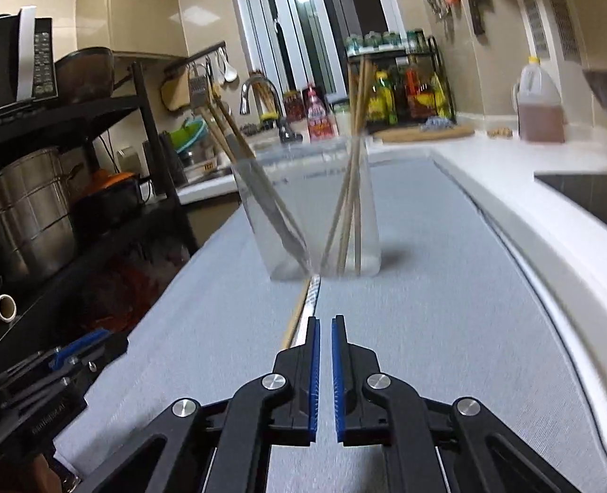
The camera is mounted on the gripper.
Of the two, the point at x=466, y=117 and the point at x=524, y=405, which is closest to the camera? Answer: The point at x=524, y=405
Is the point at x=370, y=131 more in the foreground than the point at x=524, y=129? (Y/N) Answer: N
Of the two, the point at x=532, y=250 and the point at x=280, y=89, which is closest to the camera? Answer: The point at x=532, y=250
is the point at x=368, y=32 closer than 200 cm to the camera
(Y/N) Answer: Y
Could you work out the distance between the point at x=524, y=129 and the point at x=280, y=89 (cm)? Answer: Around 116.6 cm
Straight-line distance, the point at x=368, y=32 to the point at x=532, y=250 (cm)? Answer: Around 135.6 cm
